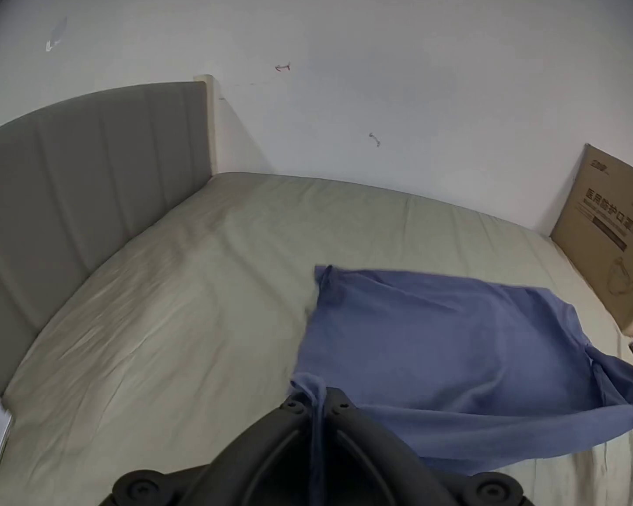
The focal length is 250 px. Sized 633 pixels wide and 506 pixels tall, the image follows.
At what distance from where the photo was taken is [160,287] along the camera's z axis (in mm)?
364

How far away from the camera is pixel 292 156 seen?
2.860ft

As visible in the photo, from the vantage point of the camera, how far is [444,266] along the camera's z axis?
482 mm

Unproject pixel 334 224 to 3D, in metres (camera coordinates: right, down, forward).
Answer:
(0.042, -0.067, 0.583)

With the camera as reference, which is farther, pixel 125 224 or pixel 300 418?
pixel 125 224

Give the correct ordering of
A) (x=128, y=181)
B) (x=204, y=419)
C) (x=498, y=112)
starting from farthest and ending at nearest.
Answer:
(x=498, y=112) > (x=128, y=181) > (x=204, y=419)

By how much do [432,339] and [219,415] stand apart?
282mm

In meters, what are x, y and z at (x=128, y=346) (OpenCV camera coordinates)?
(-0.261, 0.121, 0.263)

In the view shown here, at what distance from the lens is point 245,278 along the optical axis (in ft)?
1.309

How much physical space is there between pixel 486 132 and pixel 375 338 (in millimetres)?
867

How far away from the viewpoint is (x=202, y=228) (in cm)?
52.7

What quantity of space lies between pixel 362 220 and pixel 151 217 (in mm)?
552

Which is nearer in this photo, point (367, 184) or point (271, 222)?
point (271, 222)

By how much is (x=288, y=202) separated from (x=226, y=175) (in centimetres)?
36.1

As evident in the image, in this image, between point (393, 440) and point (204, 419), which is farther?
point (204, 419)

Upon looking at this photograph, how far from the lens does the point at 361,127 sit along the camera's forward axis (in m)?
0.782

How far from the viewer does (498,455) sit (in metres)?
0.148

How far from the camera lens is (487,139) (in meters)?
0.712

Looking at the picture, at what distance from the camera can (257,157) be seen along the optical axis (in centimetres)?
88.5

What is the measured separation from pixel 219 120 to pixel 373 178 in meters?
0.610

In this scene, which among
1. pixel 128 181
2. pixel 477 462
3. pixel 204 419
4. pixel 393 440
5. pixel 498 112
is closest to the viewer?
pixel 393 440

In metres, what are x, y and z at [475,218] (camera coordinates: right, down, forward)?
(0.558, -0.135, 0.763)

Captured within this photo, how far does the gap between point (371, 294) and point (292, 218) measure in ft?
1.007
